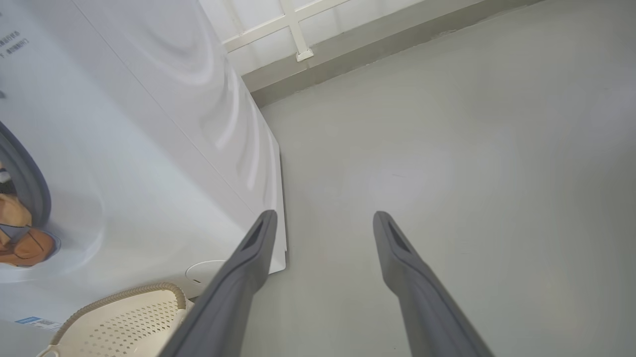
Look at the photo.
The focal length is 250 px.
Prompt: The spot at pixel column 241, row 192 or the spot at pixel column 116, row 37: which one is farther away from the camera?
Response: the spot at pixel column 241, row 192

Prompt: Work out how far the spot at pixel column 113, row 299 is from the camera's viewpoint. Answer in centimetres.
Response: around 41.4 centimeters

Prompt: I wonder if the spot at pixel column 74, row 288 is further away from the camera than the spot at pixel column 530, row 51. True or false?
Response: false

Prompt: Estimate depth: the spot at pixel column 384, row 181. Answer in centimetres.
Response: around 56.1 centimeters

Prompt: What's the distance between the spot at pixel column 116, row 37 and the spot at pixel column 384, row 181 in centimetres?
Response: around 49.8 centimeters

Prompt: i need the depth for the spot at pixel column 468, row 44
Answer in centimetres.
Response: around 81.2 centimeters

